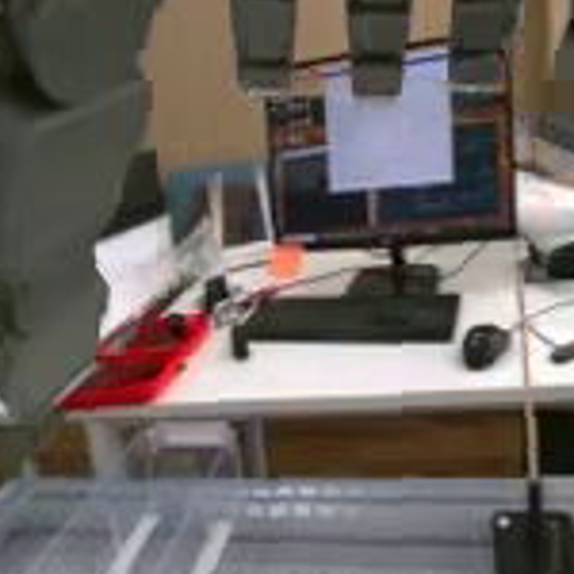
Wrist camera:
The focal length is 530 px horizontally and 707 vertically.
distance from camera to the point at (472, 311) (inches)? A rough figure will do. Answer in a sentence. In camera coordinates, the point at (472, 311) has a depth of 38 inches.
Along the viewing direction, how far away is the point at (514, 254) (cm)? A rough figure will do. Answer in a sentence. In this image, the depth of the point at (514, 254) is roughly 119 centimeters.
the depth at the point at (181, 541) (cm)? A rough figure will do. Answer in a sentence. The camera is separated from the point at (181, 541) by 45 centimeters.
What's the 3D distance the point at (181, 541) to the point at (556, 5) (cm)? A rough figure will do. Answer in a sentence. The vector from the point at (181, 541) to the point at (556, 5) has a length of 243 centimeters.
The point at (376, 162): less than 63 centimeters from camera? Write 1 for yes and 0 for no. 0
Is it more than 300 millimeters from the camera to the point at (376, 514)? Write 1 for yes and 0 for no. 1
